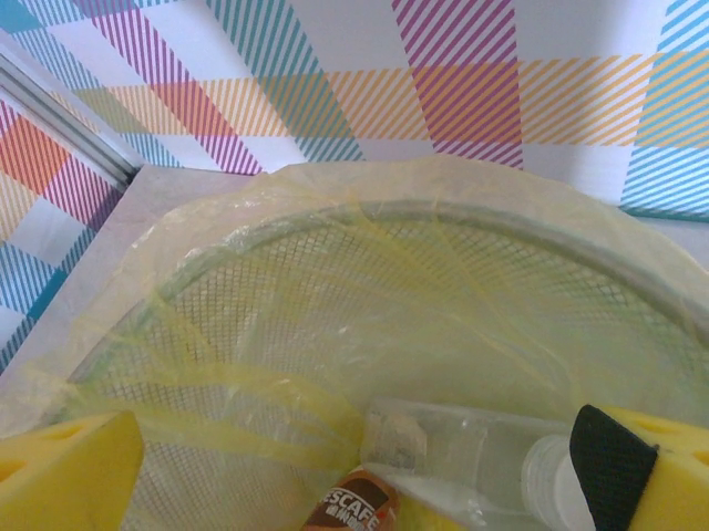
The fingertips would draw level with the brown bottle after a forward move of 123 mm.
The sideways and vertical offset from the gripper's axis to the brown bottle is 5 mm right and 199 mm down.
